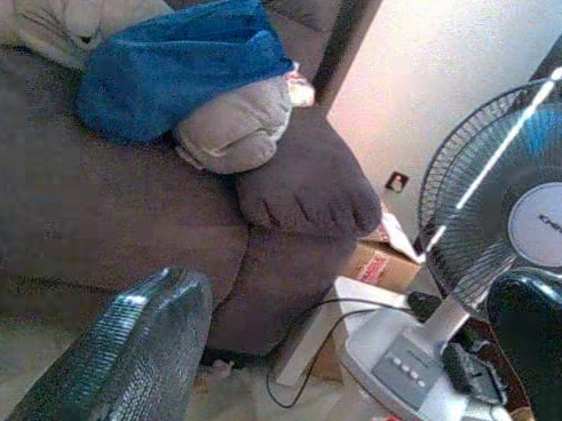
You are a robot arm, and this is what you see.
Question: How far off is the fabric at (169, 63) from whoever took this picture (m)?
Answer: 0.789

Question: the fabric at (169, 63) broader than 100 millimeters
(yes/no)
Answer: Yes.

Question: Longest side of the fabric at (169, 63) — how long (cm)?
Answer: 39.0

